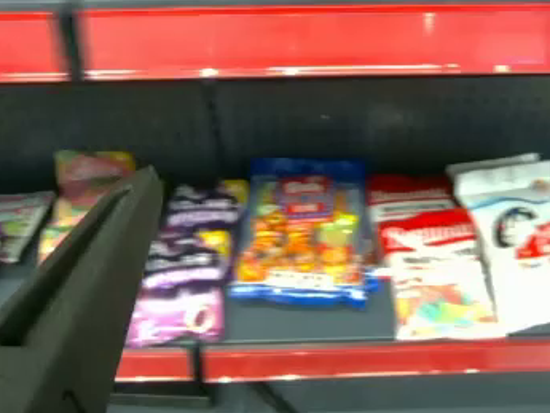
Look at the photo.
Query: From where this photo was taken, how far away is the spot at pixel 19,160? Use a full sentence.
Result: Along the camera's viewing axis, the spot at pixel 19,160 is 81.6cm out.
Query: What is the distance between the spot at pixel 187,75 and the snack bags seen at 294,235, measured point to point? Use a full sentence.
Result: The real-world distance between the spot at pixel 187,75 and the snack bags seen at 294,235 is approximately 37.4cm.
